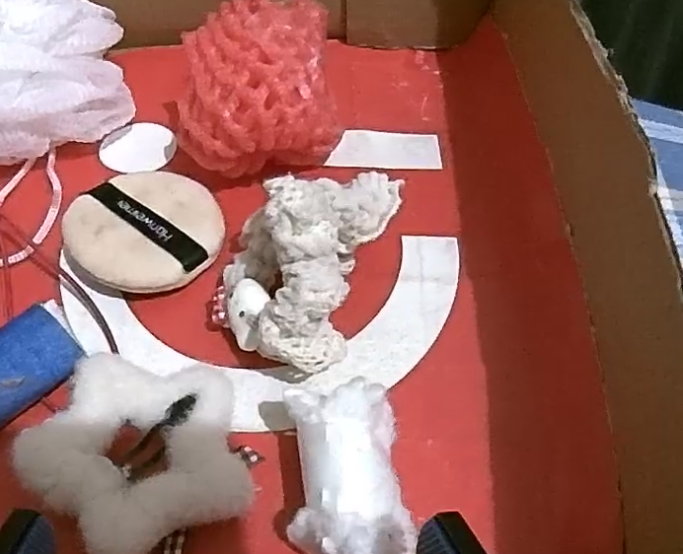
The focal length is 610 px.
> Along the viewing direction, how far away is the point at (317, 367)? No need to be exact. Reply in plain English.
Its depth is about 17 cm.
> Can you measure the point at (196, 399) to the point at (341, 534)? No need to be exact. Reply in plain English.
About 6 cm apart.
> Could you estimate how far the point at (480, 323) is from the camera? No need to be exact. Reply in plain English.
Maybe 19 cm.
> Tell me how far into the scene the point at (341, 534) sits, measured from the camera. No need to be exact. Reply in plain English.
13 cm from the camera.
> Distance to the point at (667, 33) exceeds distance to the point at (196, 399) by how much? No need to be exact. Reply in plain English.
The gap is 61 cm.
